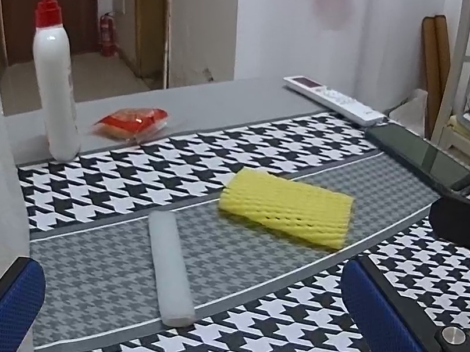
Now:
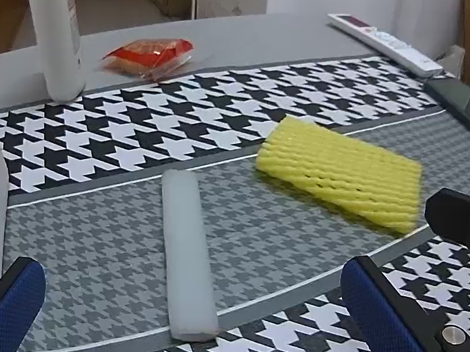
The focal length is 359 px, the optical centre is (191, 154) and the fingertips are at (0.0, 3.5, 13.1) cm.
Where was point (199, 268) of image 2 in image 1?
[180, 277]
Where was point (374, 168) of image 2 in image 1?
[312, 202]
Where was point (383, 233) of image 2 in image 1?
[320, 250]
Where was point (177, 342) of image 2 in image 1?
[166, 328]
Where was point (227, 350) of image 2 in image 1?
[203, 332]
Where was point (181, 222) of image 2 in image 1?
[165, 247]
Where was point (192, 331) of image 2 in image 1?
[178, 318]
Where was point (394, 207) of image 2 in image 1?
[328, 230]
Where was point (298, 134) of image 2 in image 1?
[251, 181]
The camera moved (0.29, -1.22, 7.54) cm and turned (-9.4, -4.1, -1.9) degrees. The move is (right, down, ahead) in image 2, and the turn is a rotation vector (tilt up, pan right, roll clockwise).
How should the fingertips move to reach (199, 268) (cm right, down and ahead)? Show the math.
In image 1: (180, 277)
Lens distortion: small
With the camera's turn undone = (180, 277) rotated by (9.4, 4.1, 1.9) degrees = (203, 214)
Shift in y = 214 - 268 = -54 px
Pixels from centre = 214 - 154 = 60 px
Depth = (focal length × move down - pixels from centre × move ahead) / shift = (359 × (-1.22) - 60 × 7.54) / (-54) = (-437.98 - 452.4) / (-54) = -890.38 / (-54) = 16.5 cm
Right of the camera ≈ 0.3 cm
Down from the camera ≈ 5.4 cm
From the fingertips = (right, down, depth) - fingertips = (0.3, 5.4, 16.5) - (0.0, 3.5, 13.1) = (0.3, 1.9, 3.4) cm
Between the fingers? no
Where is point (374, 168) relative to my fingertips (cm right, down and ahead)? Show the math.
In image 1: (312, 202)
Lens distortion: too large to triangulate
Depth ≈ 21.7 cm
Right of the camera ≈ 12.1 cm
Down from the camera ≈ 0.9 cm
From the fingertips = (right, down, depth) - fingertips = (12.1, 0.9, 21.7) - (0.0, 3.5, 13.1) = (12.1, -2.6, 8.6) cm
Between the fingers? no
